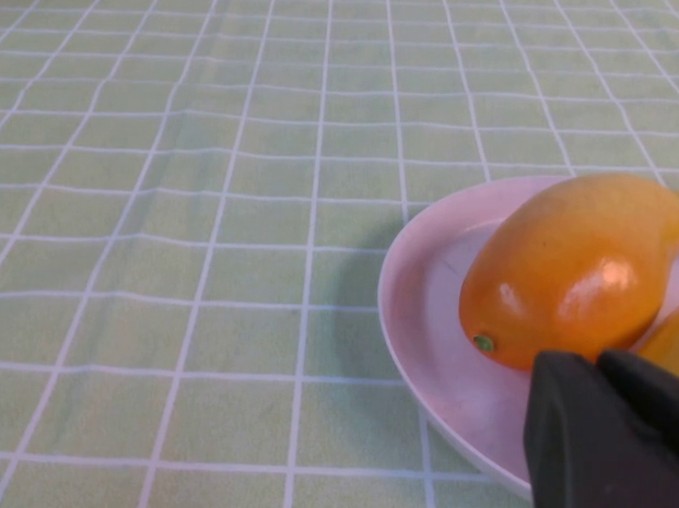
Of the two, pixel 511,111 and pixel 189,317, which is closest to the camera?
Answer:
pixel 189,317
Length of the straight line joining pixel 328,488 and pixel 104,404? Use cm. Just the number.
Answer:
9.1
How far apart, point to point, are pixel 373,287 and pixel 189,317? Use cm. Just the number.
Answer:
8.2
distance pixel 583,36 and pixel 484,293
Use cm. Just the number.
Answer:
35.5
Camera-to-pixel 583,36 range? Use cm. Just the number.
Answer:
50.9
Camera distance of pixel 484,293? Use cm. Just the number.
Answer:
23.4
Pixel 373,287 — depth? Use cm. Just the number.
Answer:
29.9
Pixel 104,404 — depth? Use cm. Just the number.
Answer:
24.9
